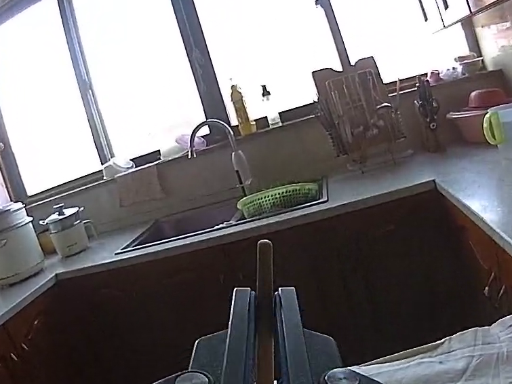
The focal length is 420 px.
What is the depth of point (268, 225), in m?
1.246
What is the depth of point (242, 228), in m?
1.264
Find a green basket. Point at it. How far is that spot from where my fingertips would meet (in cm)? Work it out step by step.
Where the fingertips would meet: at (262, 306), depth ≈ 12.9 cm
Green basket: at (278, 199), depth ≈ 136.3 cm
Ahead = object depth - fingertip depth = 136.3 - 12.9 = 123.4 cm
Right of the fingertips ≈ 6.3 cm
Down from the fingertips ≈ -1.0 cm
Straight-line distance = √(ahead² + right² + down²) = √(123.4² + 6.3² + (-1.0)²) = 123.6 cm
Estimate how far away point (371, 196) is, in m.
1.181
